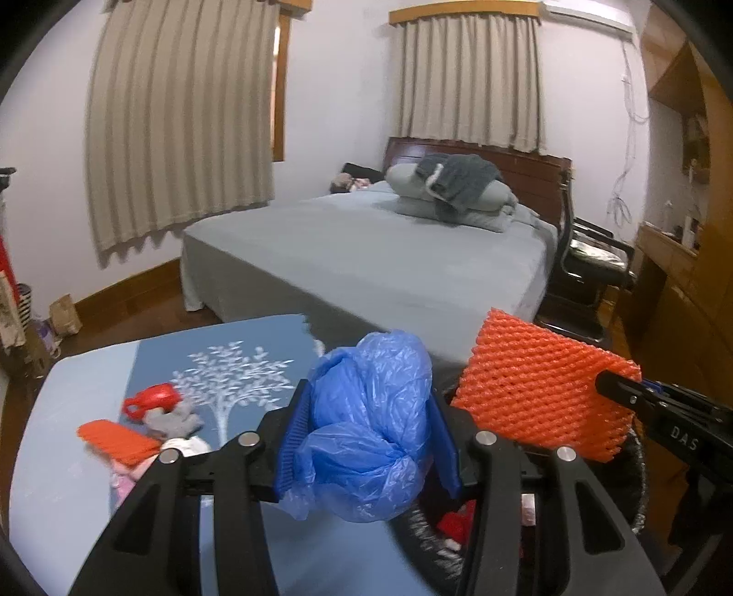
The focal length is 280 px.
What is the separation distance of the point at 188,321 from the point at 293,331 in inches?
51.74

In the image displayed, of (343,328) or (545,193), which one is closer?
(343,328)

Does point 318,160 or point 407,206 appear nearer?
point 407,206

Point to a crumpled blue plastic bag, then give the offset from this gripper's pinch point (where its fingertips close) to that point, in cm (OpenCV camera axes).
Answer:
(371, 427), offset (0.2, 0.6, -3.6)

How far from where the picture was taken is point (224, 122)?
1560 millimetres

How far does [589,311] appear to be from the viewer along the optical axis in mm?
1543

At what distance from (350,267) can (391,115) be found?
2383mm

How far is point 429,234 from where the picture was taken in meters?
1.216

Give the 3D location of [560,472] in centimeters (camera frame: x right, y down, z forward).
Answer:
(5.1, 4.2, 5.2)

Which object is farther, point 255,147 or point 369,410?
point 255,147

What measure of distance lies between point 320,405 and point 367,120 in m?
3.266

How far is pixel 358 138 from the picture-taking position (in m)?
2.712

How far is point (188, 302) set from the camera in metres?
1.448

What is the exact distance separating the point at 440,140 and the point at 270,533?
2759 mm

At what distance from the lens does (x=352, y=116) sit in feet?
8.411

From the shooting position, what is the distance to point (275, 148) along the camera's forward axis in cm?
208.9

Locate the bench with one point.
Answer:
[60, 440]

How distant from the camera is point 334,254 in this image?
3.007 ft

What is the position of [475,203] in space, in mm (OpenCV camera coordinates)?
(568, -568, 1312)
